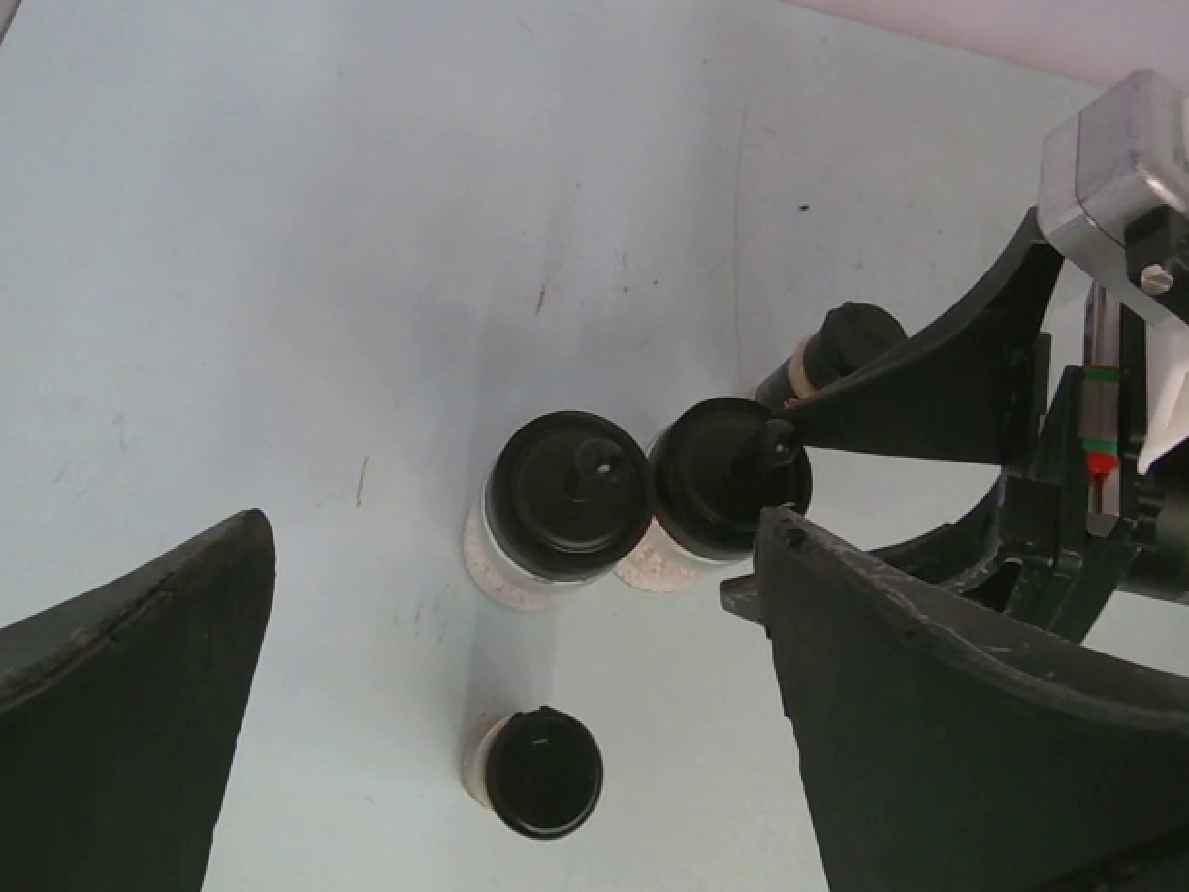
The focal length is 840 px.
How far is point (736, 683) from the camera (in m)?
0.406
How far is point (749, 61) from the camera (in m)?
0.543
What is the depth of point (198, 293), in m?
0.425
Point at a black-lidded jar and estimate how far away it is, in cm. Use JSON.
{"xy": [561, 514], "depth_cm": 30.3}
